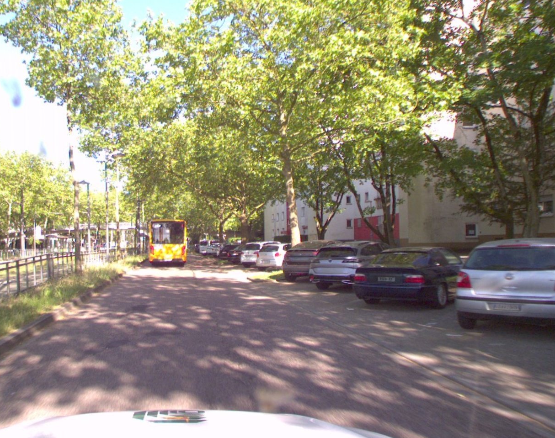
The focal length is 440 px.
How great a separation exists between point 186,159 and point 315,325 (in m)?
24.5

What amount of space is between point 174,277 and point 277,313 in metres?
11.0

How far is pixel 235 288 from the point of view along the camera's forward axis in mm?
14818

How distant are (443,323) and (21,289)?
9485mm

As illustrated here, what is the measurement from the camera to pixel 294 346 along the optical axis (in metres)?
6.75

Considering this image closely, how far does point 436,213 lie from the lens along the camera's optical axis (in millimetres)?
37482

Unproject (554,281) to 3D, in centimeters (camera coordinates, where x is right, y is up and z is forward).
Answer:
(373, -90, 750)

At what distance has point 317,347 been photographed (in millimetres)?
6659

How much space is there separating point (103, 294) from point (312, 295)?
19.7 ft

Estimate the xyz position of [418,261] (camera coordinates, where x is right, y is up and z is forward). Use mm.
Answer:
(2829, -920, 10590)

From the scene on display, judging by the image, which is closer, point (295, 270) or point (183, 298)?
point (183, 298)

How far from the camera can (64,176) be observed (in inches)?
1892

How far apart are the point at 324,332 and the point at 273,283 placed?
9101 mm

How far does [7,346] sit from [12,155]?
1431 inches

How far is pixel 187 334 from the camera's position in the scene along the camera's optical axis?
283 inches

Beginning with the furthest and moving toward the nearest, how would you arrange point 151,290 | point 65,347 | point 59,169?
point 59,169
point 151,290
point 65,347

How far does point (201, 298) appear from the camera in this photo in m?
12.2

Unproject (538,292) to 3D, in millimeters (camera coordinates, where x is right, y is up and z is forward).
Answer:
(3597, -1085, 7603)

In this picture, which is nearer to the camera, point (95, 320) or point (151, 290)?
point (95, 320)

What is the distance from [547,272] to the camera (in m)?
7.57

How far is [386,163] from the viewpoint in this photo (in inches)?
1061

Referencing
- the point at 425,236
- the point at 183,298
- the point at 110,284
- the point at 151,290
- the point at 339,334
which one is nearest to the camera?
the point at 339,334

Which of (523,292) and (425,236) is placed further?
(425,236)
